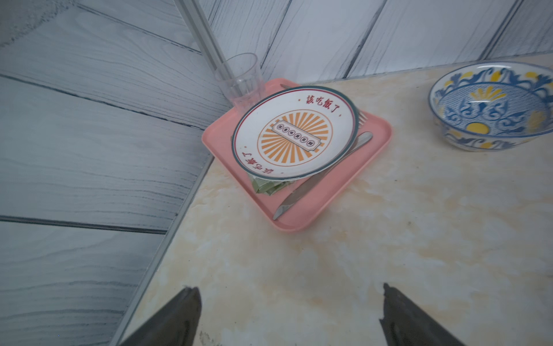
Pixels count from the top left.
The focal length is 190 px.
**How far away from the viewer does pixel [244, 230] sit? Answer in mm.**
258 millimeters.

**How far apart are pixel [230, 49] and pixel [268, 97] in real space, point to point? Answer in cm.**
Somewhere around 18.6 centimeters.

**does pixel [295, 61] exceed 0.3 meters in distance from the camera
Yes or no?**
Yes.

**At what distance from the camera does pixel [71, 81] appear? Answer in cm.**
That's 26.1 centimeters.

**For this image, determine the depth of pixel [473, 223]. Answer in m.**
It's roughly 0.195 meters from the lens.

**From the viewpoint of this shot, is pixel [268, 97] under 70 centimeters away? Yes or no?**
Yes.

